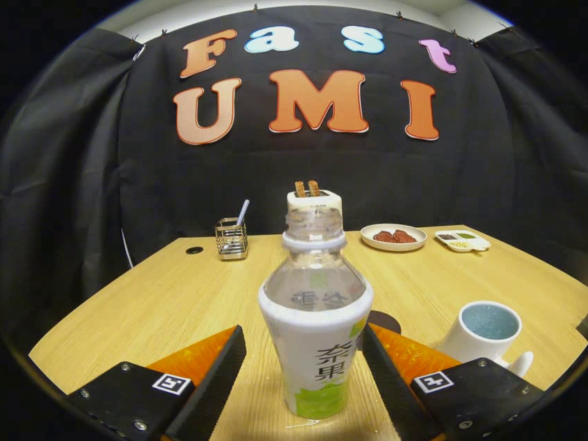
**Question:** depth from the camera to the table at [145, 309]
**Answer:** The depth is 324 millimetres.

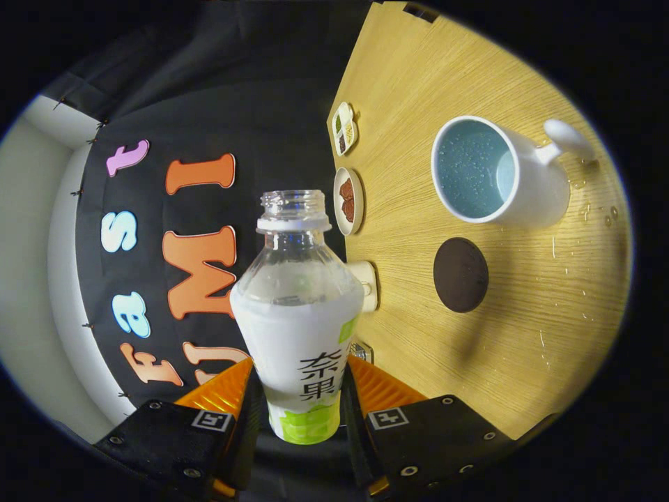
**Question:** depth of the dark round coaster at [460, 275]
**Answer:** The depth is 236 millimetres.

